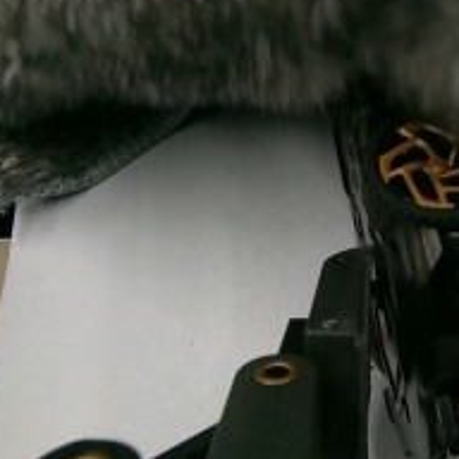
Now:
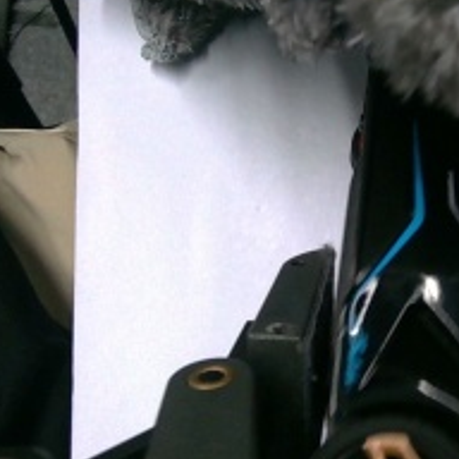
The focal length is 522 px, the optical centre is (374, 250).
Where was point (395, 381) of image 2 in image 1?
moved
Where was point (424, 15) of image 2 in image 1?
moved
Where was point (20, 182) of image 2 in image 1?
out of view
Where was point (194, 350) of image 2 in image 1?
out of view
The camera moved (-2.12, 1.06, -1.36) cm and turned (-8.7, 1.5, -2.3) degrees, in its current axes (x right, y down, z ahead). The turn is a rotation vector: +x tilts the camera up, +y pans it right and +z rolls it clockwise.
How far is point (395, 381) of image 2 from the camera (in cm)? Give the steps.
In image 1: it moved, so can't triangulate
Depth by eye ≈ 7.0 cm
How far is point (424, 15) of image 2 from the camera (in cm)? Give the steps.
In image 1: it moved, so can't triangulate
Depth by eye ≈ 5.8 cm
